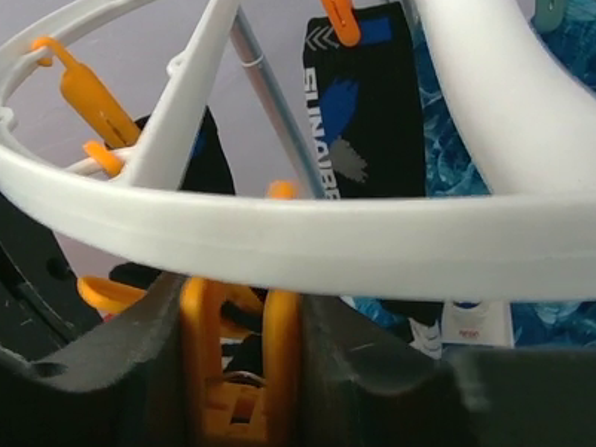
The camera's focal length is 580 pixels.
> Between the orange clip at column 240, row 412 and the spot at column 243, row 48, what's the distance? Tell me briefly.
It comes to 52.4 cm.
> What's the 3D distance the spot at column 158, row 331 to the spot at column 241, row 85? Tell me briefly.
The distance is about 56.4 cm.
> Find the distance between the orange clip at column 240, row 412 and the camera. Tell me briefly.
It's about 11.2 cm away.
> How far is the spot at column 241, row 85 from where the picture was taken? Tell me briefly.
It's 62.9 cm away.
